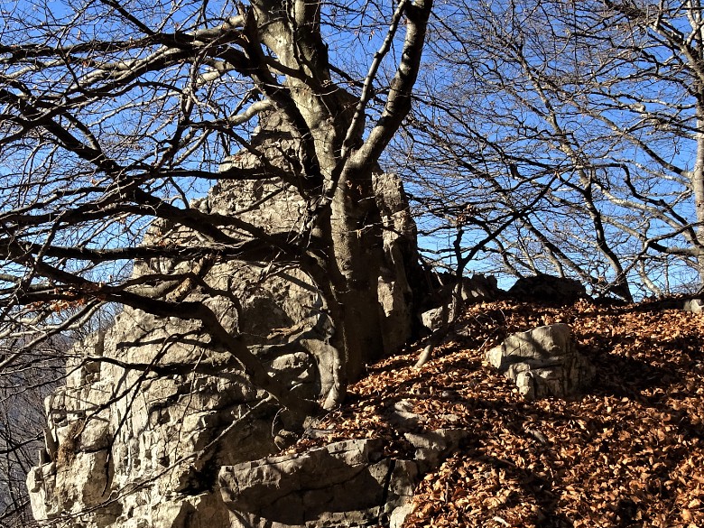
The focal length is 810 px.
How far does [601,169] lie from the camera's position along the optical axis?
9.61 m

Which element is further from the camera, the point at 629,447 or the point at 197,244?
the point at 197,244

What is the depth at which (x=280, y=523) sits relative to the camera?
504 cm

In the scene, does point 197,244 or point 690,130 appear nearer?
point 197,244

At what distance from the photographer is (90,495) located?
7.57 metres

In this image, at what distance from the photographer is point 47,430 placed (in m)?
8.30

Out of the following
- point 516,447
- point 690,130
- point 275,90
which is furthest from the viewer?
point 690,130

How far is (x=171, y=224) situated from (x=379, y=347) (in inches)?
82.0

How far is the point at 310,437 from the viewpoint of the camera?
18.6 feet

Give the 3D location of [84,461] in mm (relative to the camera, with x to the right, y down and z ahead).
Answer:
(-2601, 1920, 7639)

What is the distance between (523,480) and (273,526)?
5.21 feet

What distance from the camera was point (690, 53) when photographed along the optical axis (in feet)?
27.8

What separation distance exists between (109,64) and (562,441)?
12.4 ft

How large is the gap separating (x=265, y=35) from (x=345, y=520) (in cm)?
393

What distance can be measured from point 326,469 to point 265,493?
0.41 metres

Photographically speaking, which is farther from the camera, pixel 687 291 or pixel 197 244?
pixel 687 291

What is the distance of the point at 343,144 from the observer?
6.22m

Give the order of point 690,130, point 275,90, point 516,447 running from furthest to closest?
point 690,130, point 275,90, point 516,447

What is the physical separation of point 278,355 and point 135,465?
167 centimetres

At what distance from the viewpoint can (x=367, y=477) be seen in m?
5.13

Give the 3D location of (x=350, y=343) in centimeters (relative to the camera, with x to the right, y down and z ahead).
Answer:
(-2, 66, 670)

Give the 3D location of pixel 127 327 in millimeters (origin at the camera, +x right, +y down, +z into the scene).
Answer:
(-2266, 639, 8015)

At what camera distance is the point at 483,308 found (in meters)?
7.29
